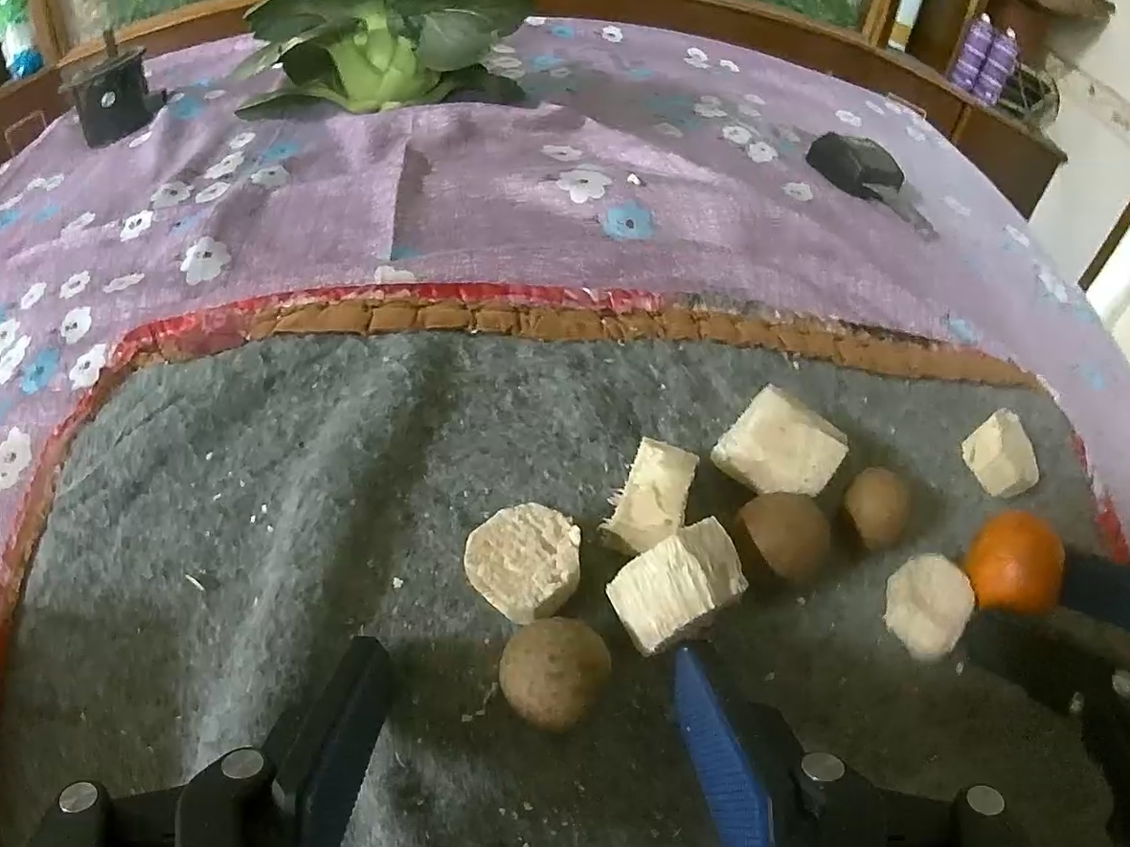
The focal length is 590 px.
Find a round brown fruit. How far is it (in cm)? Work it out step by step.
Location: (553, 673)
Opposite edges: (519, 716), (585, 622)
Span in the image = sqrt((585 - 519)^2 + (716 - 622)^2) = 115 px
Actual span ≈ 2.2 cm
Distance = focal length * actual span / span in the image = 590 * 2.2 / 115 = 11.3 cm
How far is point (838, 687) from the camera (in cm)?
12.3
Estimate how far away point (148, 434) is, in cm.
14.2
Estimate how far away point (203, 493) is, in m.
0.14
